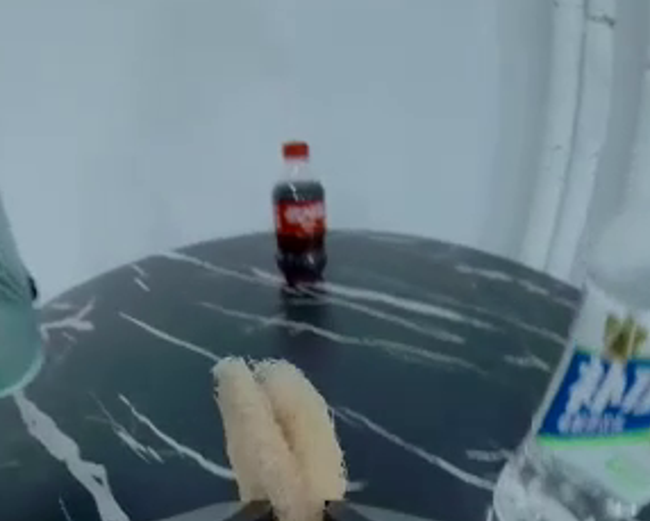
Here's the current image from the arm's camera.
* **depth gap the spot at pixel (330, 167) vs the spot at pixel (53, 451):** 23.3 inches.
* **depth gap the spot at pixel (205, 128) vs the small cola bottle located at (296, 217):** 12.0 inches.
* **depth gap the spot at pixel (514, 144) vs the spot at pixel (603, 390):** 28.8 inches.
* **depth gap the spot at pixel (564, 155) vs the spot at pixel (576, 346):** 15.7 inches.
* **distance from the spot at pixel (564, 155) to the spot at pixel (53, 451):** 28.9 inches.
